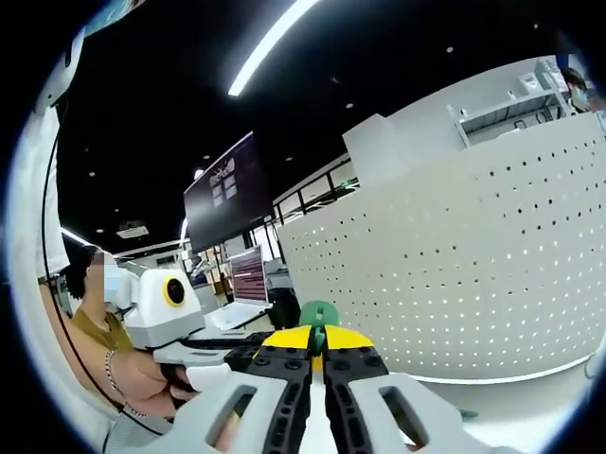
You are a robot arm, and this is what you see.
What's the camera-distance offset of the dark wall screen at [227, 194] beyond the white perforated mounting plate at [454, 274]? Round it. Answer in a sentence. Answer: The dark wall screen at [227, 194] is farther by 20 inches.
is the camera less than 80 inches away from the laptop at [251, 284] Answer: yes
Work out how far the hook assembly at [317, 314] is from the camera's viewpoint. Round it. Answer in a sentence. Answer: It's roughly 5 inches from the lens.
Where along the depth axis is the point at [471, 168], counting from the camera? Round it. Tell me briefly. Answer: Close to 7 inches.
